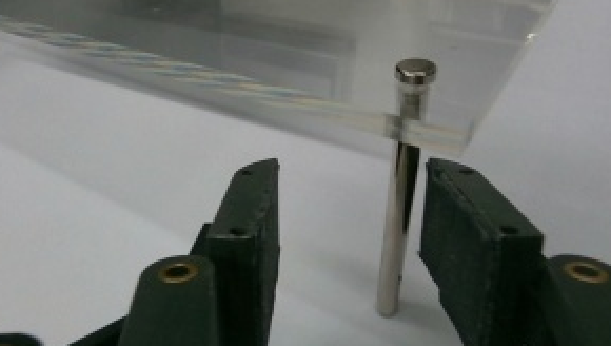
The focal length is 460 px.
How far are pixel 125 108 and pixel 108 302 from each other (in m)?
0.097

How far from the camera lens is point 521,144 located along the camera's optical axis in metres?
0.149

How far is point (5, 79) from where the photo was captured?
0.810 feet

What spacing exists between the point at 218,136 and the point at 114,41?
0.074m

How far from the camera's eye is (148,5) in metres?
0.138

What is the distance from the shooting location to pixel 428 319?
0.119 meters

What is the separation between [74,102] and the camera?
0.717ft

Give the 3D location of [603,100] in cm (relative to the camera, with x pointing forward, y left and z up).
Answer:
(15.4, -10.3, 2.5)

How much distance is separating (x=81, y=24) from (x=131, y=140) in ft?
0.241

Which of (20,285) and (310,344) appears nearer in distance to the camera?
(310,344)

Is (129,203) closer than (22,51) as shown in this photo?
Yes

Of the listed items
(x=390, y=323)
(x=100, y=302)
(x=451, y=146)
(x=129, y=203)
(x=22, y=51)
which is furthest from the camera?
(x=22, y=51)

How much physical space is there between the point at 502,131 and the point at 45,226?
16.6 cm

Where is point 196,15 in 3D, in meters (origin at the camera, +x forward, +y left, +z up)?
(0.125, 0.030, 0.043)

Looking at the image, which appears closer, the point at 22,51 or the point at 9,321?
the point at 9,321

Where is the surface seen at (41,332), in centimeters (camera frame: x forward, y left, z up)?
(13.8, 7.9, -4.8)

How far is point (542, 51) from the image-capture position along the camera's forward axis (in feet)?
0.578

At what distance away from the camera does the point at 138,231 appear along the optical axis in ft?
0.518

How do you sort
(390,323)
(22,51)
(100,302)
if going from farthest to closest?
(22,51)
(100,302)
(390,323)

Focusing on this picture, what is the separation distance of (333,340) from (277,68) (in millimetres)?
71

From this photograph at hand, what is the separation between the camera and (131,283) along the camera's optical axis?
5.67 inches

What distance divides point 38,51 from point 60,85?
0.047 meters

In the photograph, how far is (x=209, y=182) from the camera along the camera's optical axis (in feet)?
0.546
